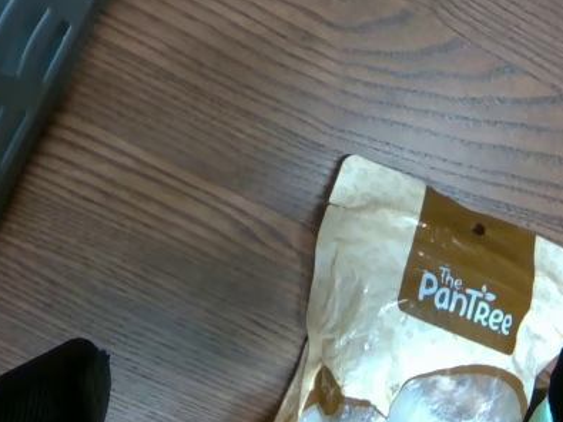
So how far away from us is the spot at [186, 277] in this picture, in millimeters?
240 mm
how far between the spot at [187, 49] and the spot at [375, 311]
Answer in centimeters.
15.4 cm
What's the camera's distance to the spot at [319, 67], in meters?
0.229 m
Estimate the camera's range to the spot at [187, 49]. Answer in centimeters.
22.8 cm
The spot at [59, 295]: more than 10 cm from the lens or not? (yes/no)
yes
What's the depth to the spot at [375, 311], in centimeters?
20.8 cm
